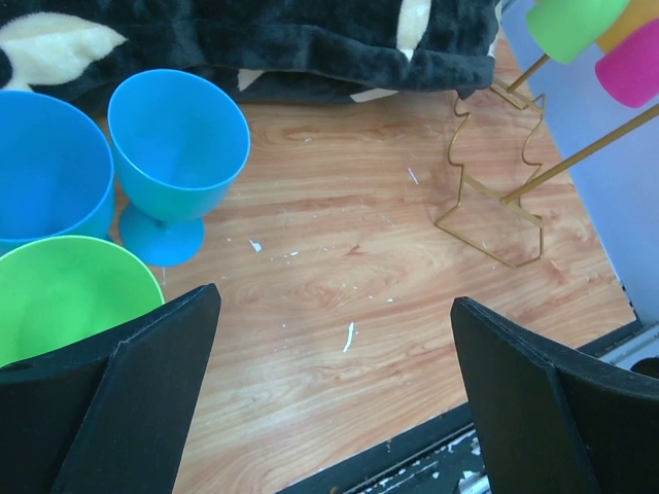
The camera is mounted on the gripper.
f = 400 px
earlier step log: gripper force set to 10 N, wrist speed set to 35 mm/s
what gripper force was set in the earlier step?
The gripper force was set to 10 N.
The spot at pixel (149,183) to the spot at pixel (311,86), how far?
10 inches
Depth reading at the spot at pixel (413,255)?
20 inches
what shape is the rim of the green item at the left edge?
Its rim is round.
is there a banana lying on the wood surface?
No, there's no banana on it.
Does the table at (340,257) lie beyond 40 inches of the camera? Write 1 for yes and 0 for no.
0
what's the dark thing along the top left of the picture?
a fuzzy blanket with pale patches
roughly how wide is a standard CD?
about 12 cm across
